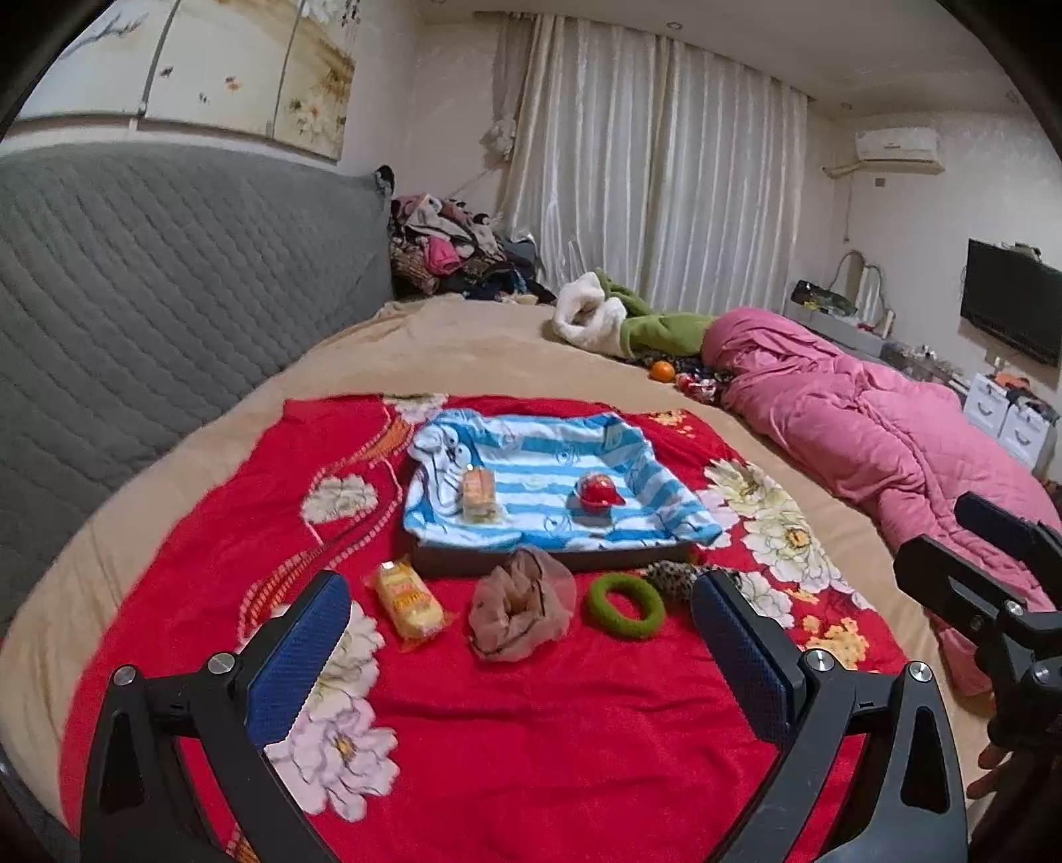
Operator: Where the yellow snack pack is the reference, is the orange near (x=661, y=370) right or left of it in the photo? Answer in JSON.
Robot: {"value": "right"}
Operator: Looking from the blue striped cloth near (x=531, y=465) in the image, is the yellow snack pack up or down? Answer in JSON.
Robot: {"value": "down"}
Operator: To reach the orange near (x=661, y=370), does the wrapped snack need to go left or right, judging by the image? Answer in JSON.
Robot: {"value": "right"}
